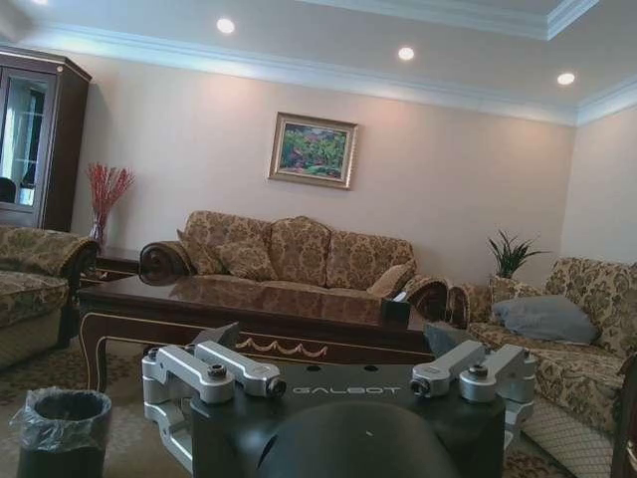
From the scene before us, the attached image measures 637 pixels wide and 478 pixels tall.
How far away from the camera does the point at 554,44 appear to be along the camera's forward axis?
2863 mm

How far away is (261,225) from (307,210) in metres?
0.517

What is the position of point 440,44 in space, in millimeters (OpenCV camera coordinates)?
(1003, -1567, 3060)

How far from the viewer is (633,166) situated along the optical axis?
10.223 feet

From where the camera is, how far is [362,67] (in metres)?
3.659

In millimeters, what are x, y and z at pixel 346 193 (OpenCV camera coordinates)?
(319, -465, 3750)

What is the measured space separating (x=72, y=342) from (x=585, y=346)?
2.985m

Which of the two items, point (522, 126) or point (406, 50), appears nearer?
point (406, 50)

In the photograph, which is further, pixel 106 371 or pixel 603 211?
pixel 603 211

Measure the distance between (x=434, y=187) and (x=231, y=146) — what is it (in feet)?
6.529

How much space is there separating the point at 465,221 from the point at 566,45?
63.77 inches

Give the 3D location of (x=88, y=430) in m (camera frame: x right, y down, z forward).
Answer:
(-0.618, 0.517, 1.059)

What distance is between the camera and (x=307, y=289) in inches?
121.61

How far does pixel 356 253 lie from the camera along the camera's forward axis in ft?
11.224

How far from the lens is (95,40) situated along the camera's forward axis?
361.5 centimetres

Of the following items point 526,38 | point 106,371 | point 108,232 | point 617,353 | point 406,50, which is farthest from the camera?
point 108,232

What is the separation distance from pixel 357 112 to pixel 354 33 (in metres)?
0.791

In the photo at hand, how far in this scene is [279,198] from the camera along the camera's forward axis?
146.47 inches

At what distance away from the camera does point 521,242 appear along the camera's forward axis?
3.824m

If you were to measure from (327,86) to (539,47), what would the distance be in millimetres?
1771

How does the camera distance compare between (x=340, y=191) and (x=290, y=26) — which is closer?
(x=290, y=26)

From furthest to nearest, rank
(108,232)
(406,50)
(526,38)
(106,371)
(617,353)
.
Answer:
(108,232) → (406,50) → (526,38) → (617,353) → (106,371)

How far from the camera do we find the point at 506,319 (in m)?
2.178
